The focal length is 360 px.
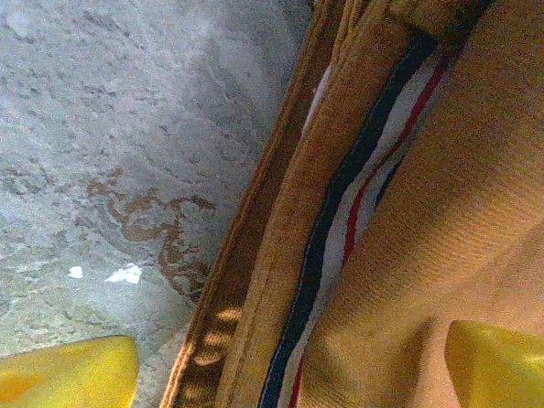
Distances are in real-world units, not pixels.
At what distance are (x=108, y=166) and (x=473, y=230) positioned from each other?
6.8 cm

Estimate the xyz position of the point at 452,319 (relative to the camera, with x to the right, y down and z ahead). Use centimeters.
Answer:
(5.1, 3.3, 9.9)

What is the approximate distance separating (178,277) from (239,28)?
0.056 m

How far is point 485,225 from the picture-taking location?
63mm

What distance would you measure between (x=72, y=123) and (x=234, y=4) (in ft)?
0.120

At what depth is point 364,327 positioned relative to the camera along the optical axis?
8.1 centimetres

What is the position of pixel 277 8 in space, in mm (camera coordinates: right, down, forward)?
(1, -39, 72)

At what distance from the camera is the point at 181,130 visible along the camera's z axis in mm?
72

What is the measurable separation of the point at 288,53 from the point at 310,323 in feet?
0.200

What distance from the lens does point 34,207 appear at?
65 millimetres

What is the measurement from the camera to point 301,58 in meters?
0.075

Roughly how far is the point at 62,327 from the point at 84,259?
0.017 m

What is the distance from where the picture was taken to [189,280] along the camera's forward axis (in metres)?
0.087

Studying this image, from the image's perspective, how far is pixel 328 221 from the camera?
0.261ft

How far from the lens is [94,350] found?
77 millimetres

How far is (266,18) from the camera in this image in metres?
0.071

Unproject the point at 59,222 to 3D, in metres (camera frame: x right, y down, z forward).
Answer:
(-0.040, 0.004, 0.068)

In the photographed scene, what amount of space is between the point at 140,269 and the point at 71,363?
0.87 inches
